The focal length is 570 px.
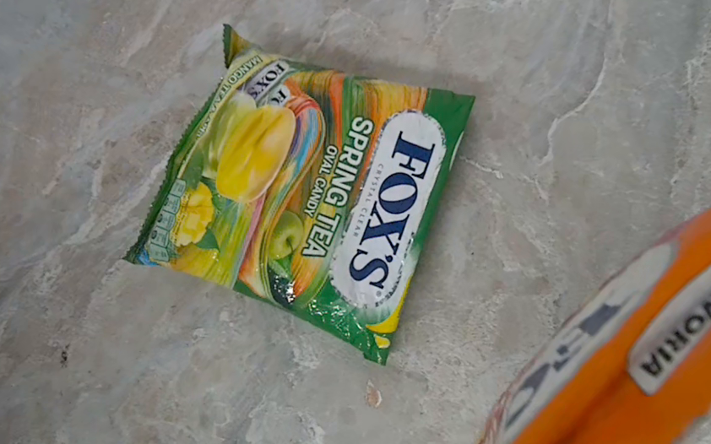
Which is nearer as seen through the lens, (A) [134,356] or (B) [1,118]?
(A) [134,356]

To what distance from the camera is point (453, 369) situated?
280mm

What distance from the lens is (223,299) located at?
0.330 m

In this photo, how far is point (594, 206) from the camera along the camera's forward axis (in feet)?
0.922

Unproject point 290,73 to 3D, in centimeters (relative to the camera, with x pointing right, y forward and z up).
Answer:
(-3.2, 31.6, 7.4)

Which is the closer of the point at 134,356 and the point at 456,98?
the point at 456,98

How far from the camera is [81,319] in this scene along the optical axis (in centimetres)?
35.1

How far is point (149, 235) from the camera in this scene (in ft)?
1.065

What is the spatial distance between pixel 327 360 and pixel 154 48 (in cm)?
22.7

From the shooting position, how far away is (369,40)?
0.354 meters

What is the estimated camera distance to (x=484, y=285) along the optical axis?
0.288 m

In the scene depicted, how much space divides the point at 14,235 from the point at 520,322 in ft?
0.996

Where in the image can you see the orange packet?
[681, 336]

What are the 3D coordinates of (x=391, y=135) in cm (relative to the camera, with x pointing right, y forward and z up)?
(2.0, 29.1, 4.0)

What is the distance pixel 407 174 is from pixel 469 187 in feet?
0.140

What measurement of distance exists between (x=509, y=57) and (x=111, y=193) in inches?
9.77

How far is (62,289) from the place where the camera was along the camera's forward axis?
1.182ft

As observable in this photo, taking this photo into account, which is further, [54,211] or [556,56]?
[54,211]
